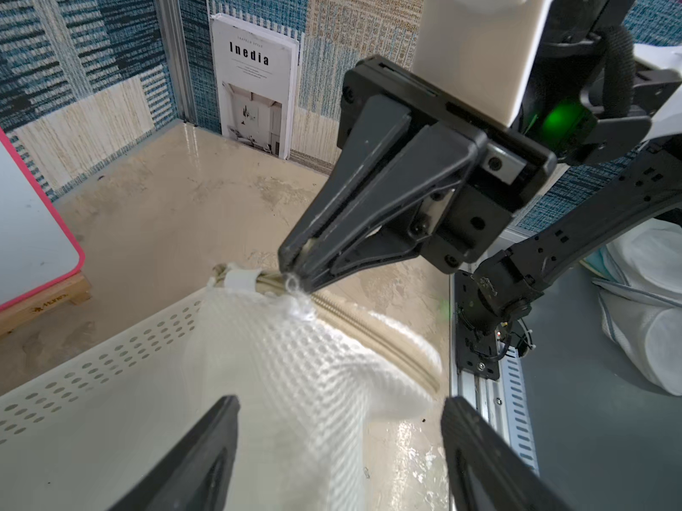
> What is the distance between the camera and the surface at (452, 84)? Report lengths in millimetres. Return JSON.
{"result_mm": 121}
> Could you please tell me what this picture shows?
A black robotic gripper is holding a white mesh bag by its zippered edge above a white perforated container.
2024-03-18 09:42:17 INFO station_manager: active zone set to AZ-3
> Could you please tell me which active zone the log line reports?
The active zone is AZ-3.
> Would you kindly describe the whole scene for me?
Two black robot arms are working at a glossy beige table, and one gripper pinches a white mesh bag with a beige zipper over a white perforated container. Behind them are blue and beige patterned panels with a white book or box marked "Inedia" leaning against them. A white board with a red edge stands on the left, and more white fabric items rest on a grey surface on the right.
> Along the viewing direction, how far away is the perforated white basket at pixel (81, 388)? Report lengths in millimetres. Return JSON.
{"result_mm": 311}
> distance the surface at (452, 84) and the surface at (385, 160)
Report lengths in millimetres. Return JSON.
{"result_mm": 42}
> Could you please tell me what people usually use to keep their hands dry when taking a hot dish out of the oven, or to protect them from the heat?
People usually use oven mitts to protect their hands from a hot dish.
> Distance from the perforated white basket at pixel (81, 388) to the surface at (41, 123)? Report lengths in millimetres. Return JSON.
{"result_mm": 409}
